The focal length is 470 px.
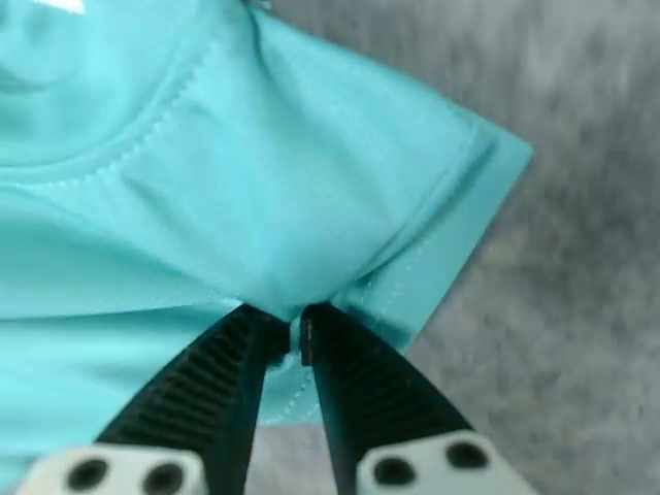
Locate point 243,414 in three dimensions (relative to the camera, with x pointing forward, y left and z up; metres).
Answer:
(0.096, 0.016, -0.035)

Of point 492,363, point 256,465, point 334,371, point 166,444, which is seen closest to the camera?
point 166,444

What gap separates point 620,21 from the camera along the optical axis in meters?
0.084

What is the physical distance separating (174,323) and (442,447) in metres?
0.082

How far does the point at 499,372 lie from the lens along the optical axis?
0.136 m

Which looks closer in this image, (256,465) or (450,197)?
(450,197)

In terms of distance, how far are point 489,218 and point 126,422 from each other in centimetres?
8.7

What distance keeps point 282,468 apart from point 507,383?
0.282 feet

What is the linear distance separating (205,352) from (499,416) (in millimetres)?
96

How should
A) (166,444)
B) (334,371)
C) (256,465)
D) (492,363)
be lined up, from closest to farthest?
(166,444), (334,371), (492,363), (256,465)

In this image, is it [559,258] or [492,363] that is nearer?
[559,258]

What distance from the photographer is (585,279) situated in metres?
0.117

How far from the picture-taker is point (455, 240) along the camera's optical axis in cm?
11.2

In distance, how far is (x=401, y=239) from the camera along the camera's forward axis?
11.3cm

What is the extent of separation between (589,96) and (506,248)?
0.123 feet

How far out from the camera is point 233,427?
88 mm

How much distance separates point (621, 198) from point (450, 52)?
5.1 cm

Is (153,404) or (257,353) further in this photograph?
(257,353)

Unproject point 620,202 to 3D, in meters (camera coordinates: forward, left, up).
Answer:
(0.104, -0.066, 0.009)

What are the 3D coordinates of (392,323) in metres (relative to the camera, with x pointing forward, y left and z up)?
(0.124, -0.018, -0.022)

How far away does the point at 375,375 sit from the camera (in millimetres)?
99

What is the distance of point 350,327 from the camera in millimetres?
115

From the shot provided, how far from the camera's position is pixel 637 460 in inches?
6.07
